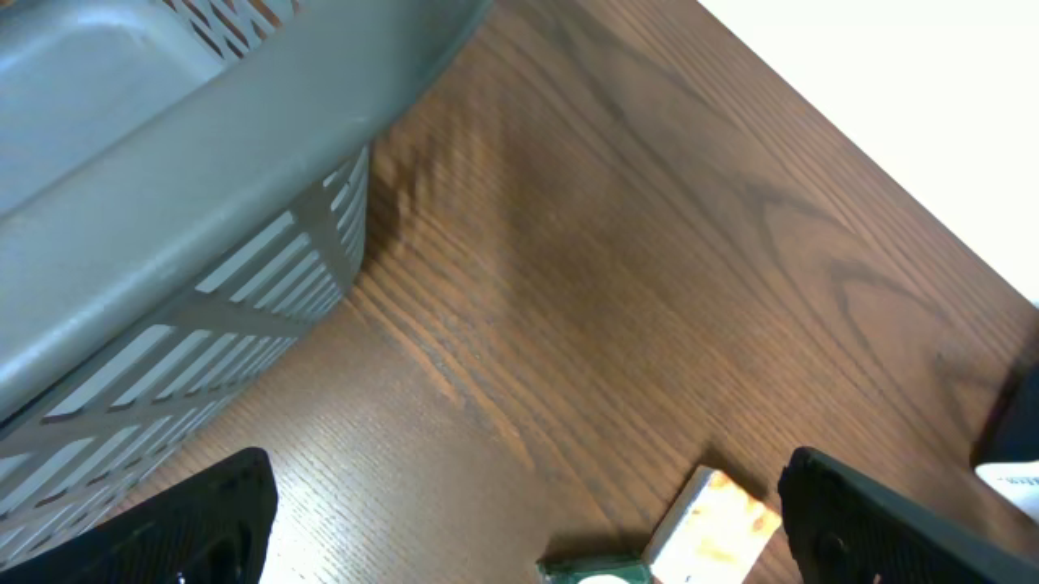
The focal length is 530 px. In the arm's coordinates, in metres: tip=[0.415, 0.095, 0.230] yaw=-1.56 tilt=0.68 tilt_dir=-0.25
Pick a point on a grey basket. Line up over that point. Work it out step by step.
Grey basket: at (182, 219)
Going straight down, the gripper lands at: (440, 421)
Gap right in the picture ≈ -0.055 m
Gap up in the picture ≈ 0.041 m
Picture right, in the arm's axes = (cos(yaw), sin(yaw)) = (cos(-1.56), sin(-1.56)) = (0.011, -1.000)
Picture up, in the arm's axes = (-sin(yaw), cos(yaw)) = (1.000, 0.011)
Move = gap right × picture right + gap up × picture up = -0.055 × (0.011, -1.000) + 0.041 × (1.000, 0.011) = (0.040, 0.055) m
New position = tip + move = (0.415, 0.095) + (0.040, 0.055) = (0.455, 0.150) m
Length of the move = √(0.040² + 0.055²) = 0.068 m
Lined up to begin with (within 0.02 m)? 0.068 ≥ 0.02, so no
